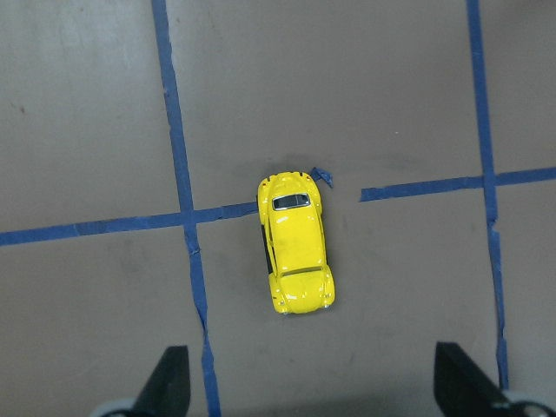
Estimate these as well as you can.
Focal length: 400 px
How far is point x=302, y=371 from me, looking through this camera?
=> Close to 324 mm.
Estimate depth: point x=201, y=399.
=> Close to 320 mm.
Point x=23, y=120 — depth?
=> 297 mm from the camera.
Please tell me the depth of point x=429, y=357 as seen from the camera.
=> Estimated at 328 mm.
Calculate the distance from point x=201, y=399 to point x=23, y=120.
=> Around 254 mm.
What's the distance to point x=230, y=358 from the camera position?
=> Maybe 320 mm.
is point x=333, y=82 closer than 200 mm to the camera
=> No
